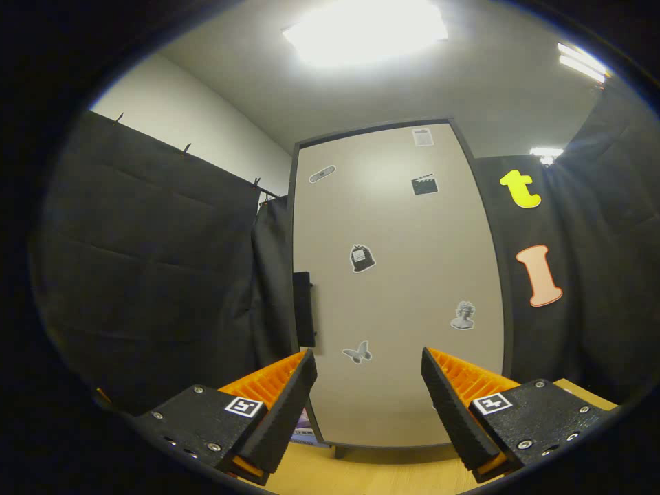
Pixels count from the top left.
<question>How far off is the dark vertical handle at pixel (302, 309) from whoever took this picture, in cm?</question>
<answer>Around 39.8 cm.</answer>
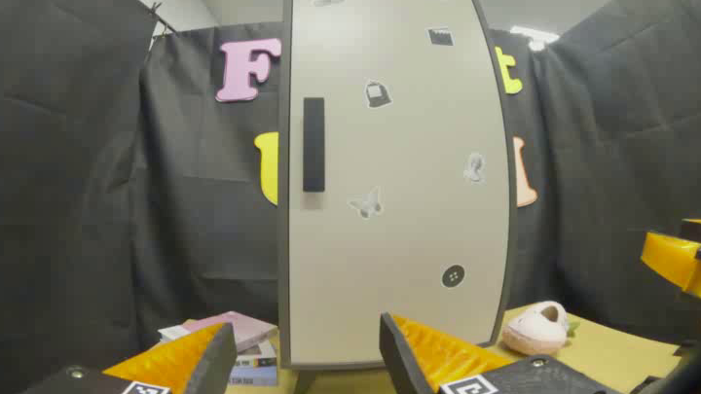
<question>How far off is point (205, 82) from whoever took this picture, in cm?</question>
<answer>Around 111.4 cm.</answer>
